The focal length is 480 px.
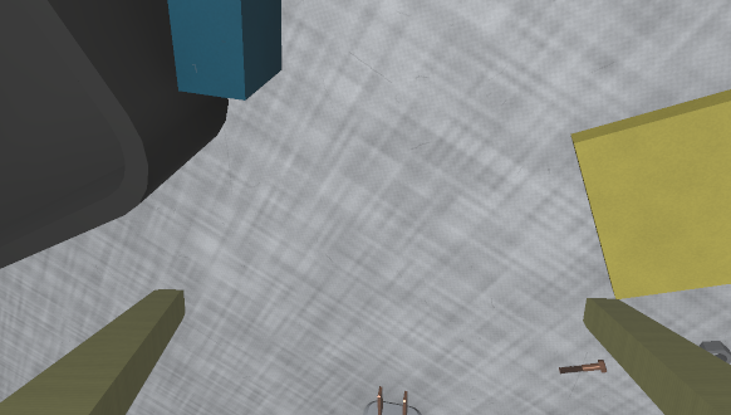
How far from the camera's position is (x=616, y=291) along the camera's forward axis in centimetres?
19.1

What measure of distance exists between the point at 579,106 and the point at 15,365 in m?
0.396

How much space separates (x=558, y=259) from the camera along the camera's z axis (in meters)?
0.198

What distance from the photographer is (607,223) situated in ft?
0.582

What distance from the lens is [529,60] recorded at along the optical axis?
161 millimetres

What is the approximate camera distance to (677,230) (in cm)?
17.4

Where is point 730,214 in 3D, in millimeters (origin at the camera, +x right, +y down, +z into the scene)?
(117, 2, 167)

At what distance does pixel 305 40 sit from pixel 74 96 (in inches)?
4.30

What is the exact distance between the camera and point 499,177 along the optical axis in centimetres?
18.5

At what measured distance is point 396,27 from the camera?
16.3 cm

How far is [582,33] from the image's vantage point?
0.154m

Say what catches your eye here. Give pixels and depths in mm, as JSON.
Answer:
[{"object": "nut", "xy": [717, 350], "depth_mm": 200}, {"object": "tile", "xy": [727, 185], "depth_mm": 163}, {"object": "bolt", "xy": [584, 367], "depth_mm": 220}]

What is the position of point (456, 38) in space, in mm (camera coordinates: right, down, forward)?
(29, -56, 161)
